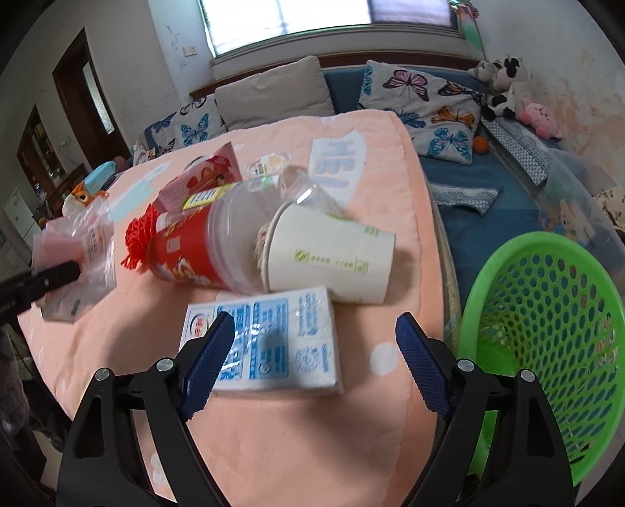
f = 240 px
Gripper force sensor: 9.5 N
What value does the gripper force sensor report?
9.5 N

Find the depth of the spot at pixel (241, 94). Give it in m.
1.006

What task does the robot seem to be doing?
It seems to be clearing items off the table, perhaps into the basket.

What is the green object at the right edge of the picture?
A plastic basket with holes

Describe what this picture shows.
A robot gripper reaches over a table with a peach-coloured cloth holding cups, a box and packaging, with a green basket beside it and a blue sofa with cushions behind.

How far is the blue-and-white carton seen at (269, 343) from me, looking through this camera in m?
0.137

